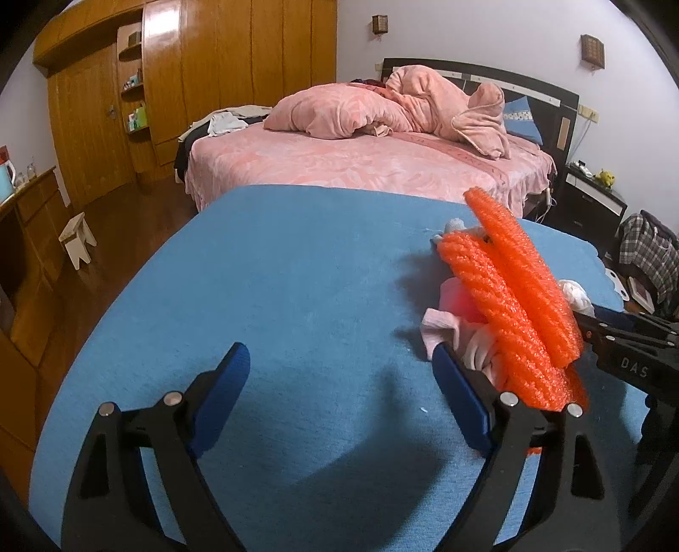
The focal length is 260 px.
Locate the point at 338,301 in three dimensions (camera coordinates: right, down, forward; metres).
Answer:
(-0.002, 0.016, 0.193)

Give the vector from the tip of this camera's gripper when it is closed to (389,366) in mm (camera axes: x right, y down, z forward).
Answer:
(29, 18, 21)

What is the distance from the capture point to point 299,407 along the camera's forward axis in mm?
131

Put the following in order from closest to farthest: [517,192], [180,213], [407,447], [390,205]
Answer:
[407,447], [390,205], [517,192], [180,213]

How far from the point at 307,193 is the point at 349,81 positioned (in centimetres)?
327.4

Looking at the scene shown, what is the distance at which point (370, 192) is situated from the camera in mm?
336

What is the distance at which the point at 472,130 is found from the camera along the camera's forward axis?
0.759 meters

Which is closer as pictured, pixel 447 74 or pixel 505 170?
pixel 505 170

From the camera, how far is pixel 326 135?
78.4cm

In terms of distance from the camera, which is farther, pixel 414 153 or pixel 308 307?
pixel 414 153

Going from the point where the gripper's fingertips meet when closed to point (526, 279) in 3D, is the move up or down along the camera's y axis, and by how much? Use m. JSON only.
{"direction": "up", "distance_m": 0.035}

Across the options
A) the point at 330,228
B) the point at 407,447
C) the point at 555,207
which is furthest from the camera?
the point at 555,207

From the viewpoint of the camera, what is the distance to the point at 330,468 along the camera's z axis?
10.5 centimetres

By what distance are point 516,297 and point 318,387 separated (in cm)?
12.2

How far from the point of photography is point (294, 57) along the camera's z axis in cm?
222.0

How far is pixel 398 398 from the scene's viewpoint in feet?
0.445

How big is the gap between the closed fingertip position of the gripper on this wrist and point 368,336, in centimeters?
4.3

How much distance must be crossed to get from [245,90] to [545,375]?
124.64 inches

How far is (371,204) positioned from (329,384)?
0.232 meters

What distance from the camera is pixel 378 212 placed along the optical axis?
296 millimetres

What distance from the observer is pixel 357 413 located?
12.9cm

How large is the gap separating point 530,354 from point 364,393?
0.092 metres

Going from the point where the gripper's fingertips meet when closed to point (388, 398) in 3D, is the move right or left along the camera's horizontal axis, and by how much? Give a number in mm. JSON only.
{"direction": "right", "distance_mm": 27}

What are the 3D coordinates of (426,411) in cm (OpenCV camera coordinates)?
(4.8, 7.4, 12.8)

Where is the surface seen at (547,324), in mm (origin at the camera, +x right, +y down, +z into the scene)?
(107, 23, 103)

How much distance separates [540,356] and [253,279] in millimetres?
209

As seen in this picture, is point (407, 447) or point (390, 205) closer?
point (407, 447)
